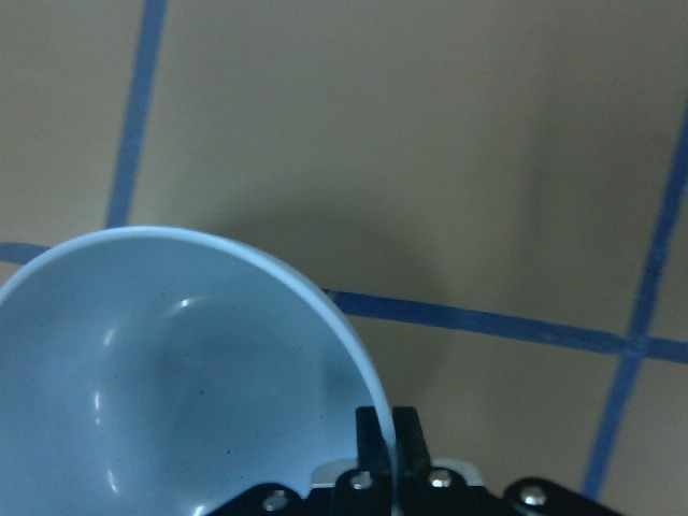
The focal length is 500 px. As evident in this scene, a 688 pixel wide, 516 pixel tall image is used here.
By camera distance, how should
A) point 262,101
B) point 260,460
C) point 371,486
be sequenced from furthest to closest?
point 262,101
point 260,460
point 371,486

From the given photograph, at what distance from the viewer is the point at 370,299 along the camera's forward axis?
0.746 ft

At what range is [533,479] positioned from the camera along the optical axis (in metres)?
0.113

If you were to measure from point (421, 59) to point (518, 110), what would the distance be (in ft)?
0.162

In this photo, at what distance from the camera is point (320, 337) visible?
0.189 m

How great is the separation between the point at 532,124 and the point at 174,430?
200mm

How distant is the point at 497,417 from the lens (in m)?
0.233

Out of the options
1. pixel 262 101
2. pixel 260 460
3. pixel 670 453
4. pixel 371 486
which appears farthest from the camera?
pixel 670 453

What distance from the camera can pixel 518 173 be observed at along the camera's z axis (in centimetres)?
22.7

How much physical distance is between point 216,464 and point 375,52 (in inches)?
7.32

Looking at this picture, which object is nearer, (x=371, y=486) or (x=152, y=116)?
(x=371, y=486)

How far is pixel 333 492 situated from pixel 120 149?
6.86 inches

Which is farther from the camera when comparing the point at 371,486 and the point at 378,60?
the point at 378,60

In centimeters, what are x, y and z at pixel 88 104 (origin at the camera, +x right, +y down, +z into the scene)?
(-11.2, -6.6, 21.3)

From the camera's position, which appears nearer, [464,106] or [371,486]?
[371,486]

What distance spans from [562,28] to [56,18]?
0.222 meters

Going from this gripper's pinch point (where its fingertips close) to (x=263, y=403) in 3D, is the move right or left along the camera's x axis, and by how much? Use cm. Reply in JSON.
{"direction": "left", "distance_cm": 4.5}

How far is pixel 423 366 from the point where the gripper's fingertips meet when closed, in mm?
74

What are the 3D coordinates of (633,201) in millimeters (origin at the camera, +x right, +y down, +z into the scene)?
(132, -26, 230)

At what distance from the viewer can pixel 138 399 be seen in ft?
0.619

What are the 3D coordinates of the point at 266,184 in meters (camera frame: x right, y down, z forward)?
(-0.037, -0.032, 0.221)

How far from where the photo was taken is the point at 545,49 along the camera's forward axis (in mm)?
224

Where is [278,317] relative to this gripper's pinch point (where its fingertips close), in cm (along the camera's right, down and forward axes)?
(-3.8, -3.5, 2.9)

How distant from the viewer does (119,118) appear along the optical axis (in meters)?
0.215

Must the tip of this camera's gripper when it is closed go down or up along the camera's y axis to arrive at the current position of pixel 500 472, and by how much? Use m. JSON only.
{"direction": "down", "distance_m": 0.043}

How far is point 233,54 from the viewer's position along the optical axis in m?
0.215

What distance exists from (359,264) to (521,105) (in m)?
0.103
